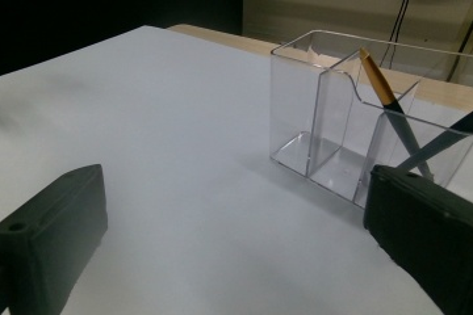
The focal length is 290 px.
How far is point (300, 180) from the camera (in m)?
0.242
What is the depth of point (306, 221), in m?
0.210
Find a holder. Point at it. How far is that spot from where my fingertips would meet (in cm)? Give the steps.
Where the fingertips would meet: pixel (232, 173), depth ~ 11.2 cm
Holder: pixel (334, 137), depth ~ 19.7 cm
Ahead = object depth - fingertip depth = 19.7 - 11.2 = 8.5 cm
Right of the fingertips ~ 7.7 cm
Down from the fingertips ~ -2.0 cm
Total distance = sqrt(ahead**2 + right**2 + down**2) = sqrt(8.5**2 + 7.7**2 + (-2.0)**2) = 11.6 cm
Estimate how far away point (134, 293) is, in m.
0.184
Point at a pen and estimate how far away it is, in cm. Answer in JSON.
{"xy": [398, 121], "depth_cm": 15.7}
